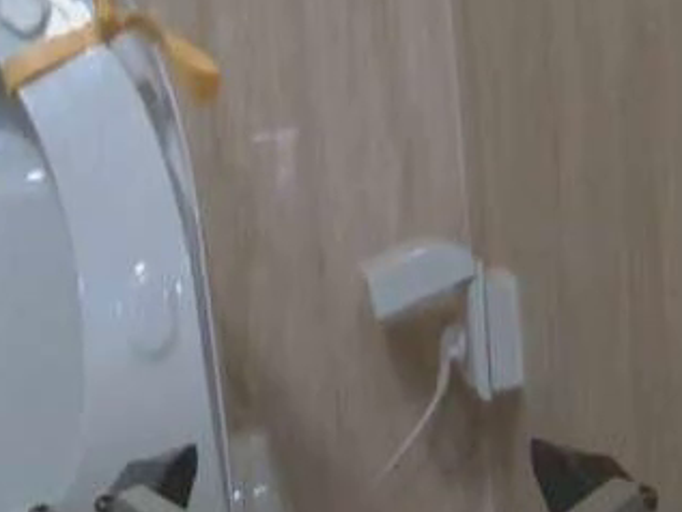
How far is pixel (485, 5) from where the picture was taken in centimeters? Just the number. 83.0
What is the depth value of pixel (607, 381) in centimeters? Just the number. 62.1
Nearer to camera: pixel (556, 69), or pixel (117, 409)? pixel (117, 409)
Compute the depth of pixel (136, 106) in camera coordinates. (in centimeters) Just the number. 50.8
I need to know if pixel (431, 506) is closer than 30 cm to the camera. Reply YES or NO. NO
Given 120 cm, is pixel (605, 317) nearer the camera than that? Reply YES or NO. YES
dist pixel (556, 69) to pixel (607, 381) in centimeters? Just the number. 22.6
